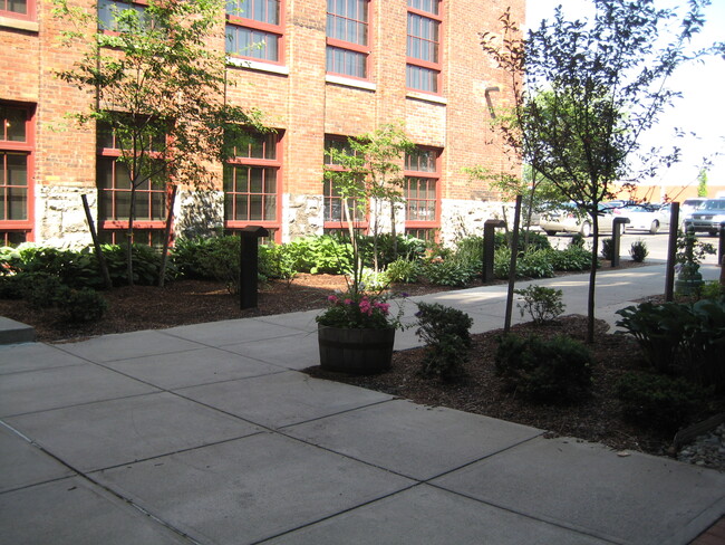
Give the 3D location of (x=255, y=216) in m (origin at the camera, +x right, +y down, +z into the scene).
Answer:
(-2.31, -1.22, 14.71)

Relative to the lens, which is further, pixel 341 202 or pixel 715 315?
pixel 341 202

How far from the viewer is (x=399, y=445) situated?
4723 millimetres

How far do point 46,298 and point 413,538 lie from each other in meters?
7.41

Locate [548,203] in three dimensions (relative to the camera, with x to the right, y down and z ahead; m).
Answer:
(4.47, -1.65, 16.31)

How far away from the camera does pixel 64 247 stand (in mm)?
11984

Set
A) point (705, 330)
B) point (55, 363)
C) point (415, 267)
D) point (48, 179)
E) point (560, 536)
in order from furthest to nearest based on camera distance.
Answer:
1. point (415, 267)
2. point (48, 179)
3. point (55, 363)
4. point (705, 330)
5. point (560, 536)

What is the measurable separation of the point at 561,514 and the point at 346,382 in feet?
10.1

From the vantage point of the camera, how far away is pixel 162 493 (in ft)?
12.7

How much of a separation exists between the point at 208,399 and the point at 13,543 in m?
2.55

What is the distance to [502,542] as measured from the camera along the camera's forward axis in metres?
3.34

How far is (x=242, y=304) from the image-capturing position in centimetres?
1018

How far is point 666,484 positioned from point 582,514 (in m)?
0.75

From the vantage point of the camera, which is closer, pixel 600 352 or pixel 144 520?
pixel 144 520

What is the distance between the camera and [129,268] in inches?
438

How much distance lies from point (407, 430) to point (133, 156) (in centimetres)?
802

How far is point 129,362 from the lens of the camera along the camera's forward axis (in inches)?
279

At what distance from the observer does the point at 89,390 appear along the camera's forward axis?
236 inches

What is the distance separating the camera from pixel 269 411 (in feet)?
17.9

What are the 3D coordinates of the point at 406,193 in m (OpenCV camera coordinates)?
(1.16, -2.06, 17.77)

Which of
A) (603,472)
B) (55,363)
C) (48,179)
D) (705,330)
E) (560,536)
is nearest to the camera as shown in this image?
(560,536)

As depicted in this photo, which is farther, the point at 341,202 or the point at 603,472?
the point at 341,202

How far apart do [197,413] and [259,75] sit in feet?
34.0
